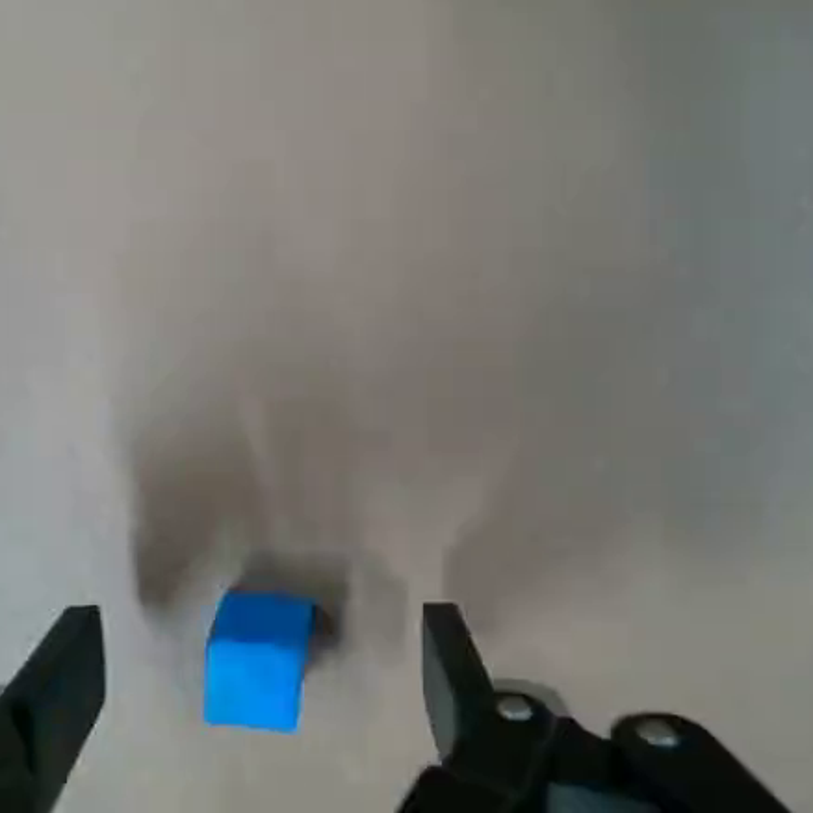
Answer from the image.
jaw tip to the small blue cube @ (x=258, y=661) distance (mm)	20
